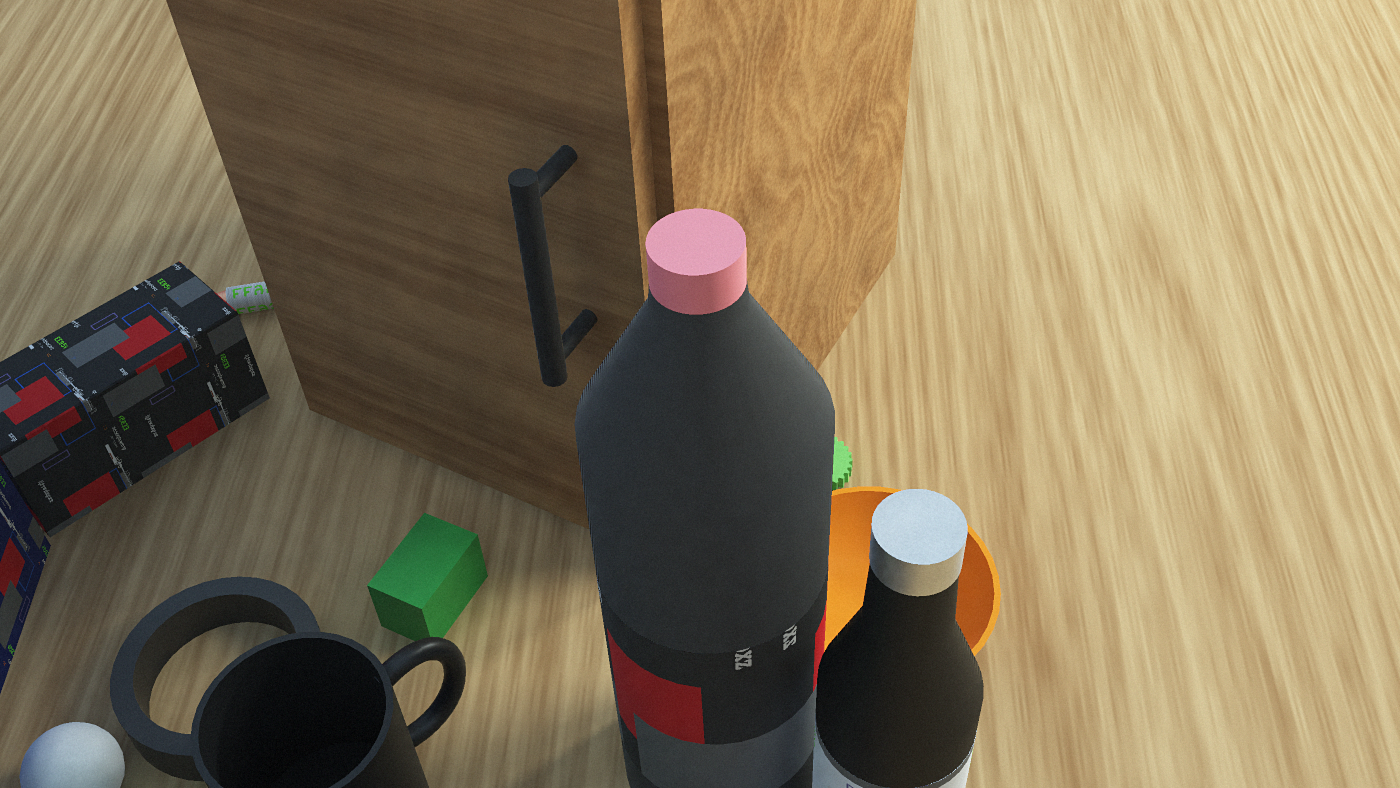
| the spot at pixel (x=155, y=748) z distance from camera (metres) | 0.64 |
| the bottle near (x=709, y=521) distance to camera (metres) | 0.46 |
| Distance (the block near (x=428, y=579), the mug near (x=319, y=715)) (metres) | 0.08 |
